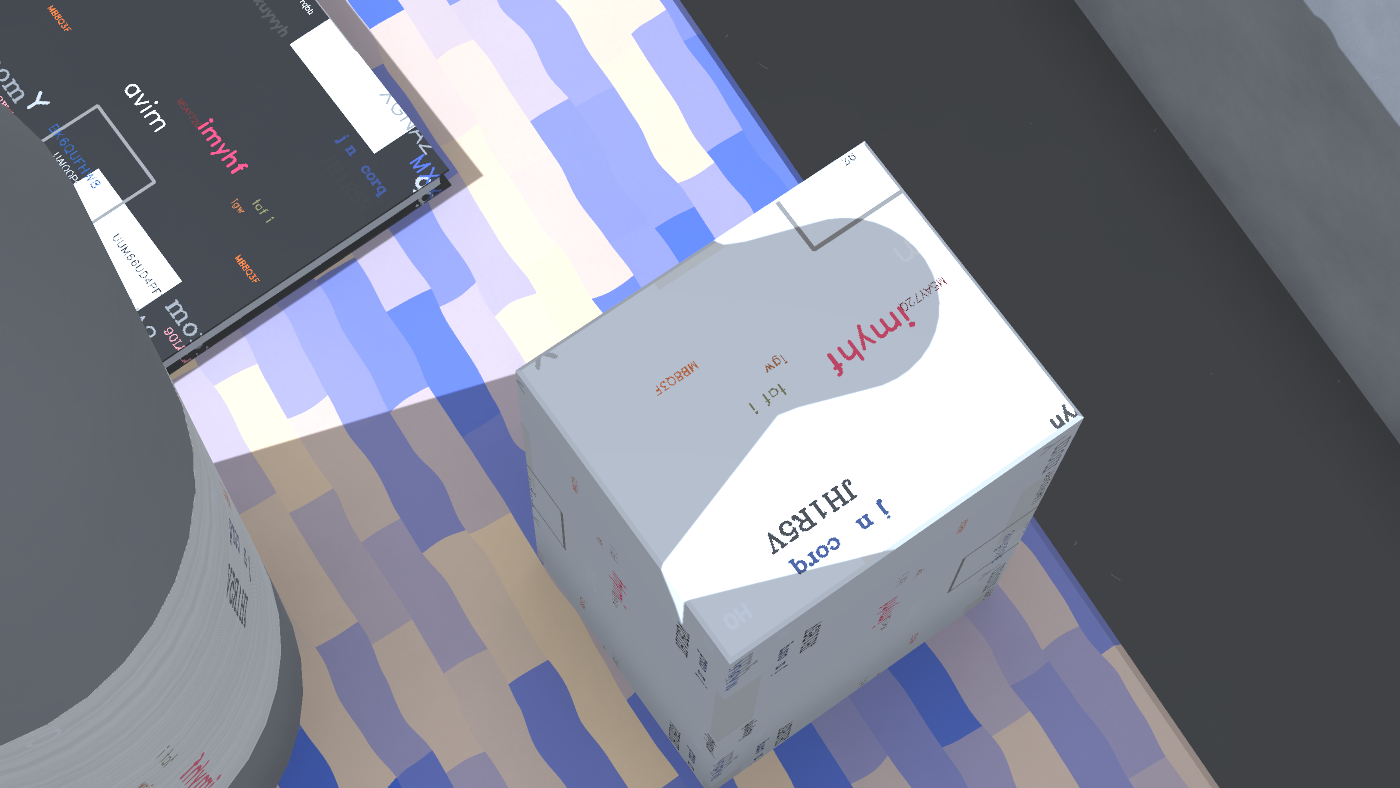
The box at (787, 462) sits forty-seven centimetres from the camera.
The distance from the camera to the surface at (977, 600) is fifty-nine centimetres.
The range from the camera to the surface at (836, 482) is forty-seven centimetres.
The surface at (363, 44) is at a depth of sixty-four centimetres.
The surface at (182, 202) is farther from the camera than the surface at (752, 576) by fifteen centimetres.
